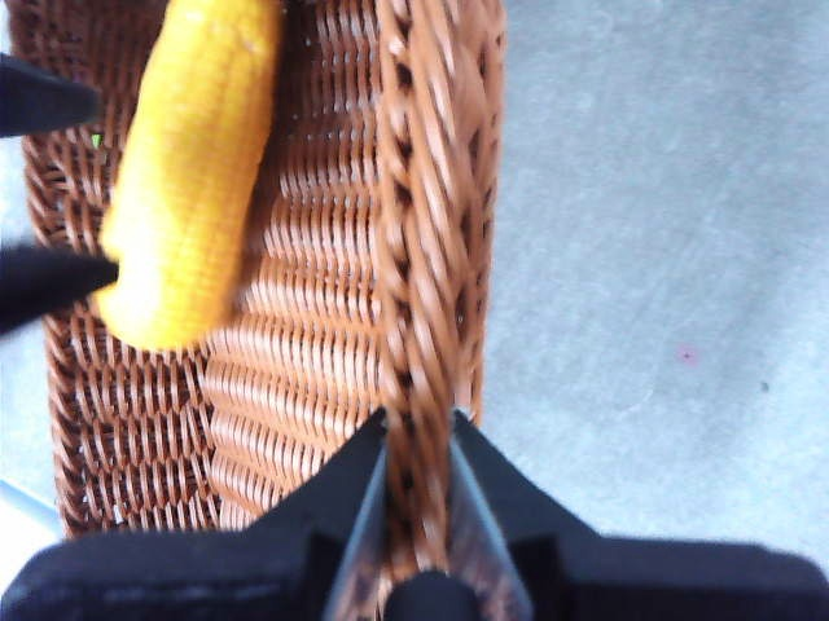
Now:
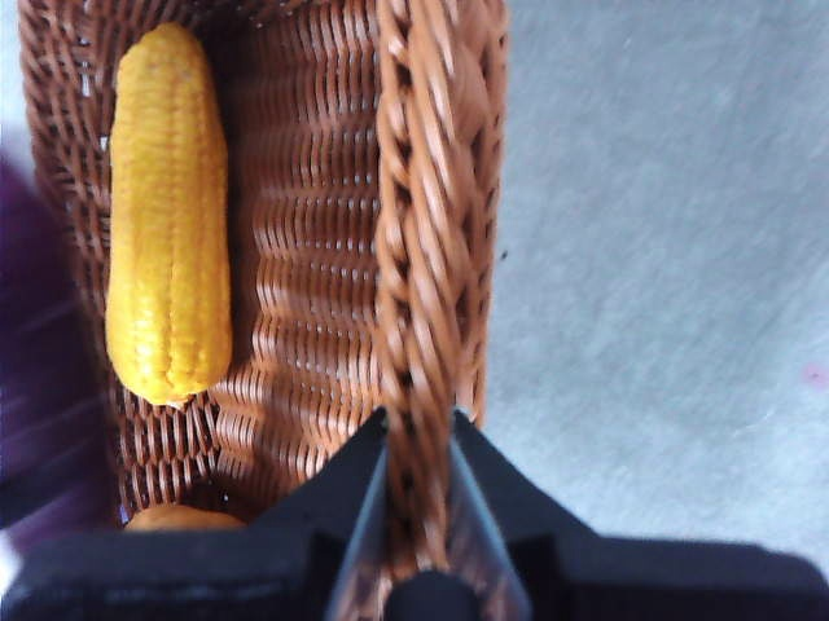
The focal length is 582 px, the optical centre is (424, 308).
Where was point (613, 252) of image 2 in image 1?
[499, 254]
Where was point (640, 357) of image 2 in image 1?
[531, 350]
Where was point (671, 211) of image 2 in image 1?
[547, 212]
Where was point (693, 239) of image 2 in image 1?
[568, 237]
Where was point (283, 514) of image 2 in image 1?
on the gripper
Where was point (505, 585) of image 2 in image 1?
on the gripper
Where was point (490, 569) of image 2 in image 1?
on the gripper
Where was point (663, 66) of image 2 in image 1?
[530, 79]
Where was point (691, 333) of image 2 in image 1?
[573, 324]
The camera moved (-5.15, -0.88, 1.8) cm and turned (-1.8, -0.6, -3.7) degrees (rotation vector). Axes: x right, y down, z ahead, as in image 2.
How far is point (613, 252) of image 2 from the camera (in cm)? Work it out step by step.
Match in image 1: (499, 254)
Lens distortion: small
With the camera's turn undone = (499, 254) rotated by (1.8, 0.6, 3.7) degrees = (509, 241)
Parallax in x = 509 − 613 = -104 px
Pixels from centre = 509 − 424 = 85 px
Depth = (focal length × move right − pixels from centre × move ahead) / parallax = (582 × (-5.15) − 85 × 1.8) / (-104) = (-2997.3 − 153) / (-104) = -3150.3 / (-104) = 30.3 cm
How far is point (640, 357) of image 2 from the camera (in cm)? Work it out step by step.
Match in image 1: (531, 350)
Lens distortion: small
With the camera's turn undone = (531, 350) rotated by (1.8, 0.6, 3.7) degrees = (535, 339)
Parallax in x = 535 − 640 = -105 px
Pixels from centre = 535 − 424 = 111 px
Depth = (focal length × move right − pixels from centre × move ahead) / parallax = (582 × (-5.15) − 111 × 1.8) / (-105) = (-2997.3 − 199.8) / (-105) = -3197.1 / (-105) = 30.4 cm
